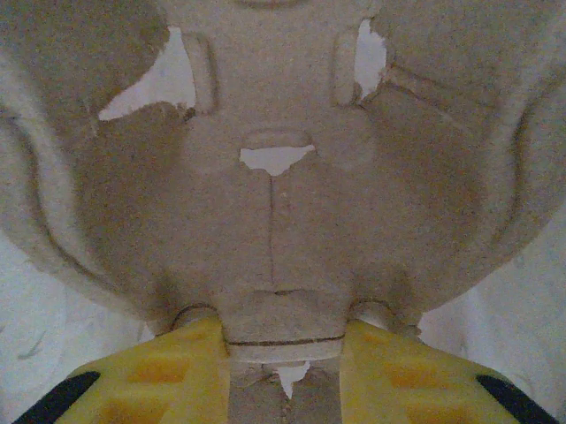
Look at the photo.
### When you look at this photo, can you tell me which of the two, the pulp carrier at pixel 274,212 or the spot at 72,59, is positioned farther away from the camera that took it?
the pulp carrier at pixel 274,212

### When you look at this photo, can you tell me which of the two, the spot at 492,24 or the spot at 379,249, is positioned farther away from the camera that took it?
the spot at 379,249

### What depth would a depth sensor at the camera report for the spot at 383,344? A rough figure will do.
0.08 meters

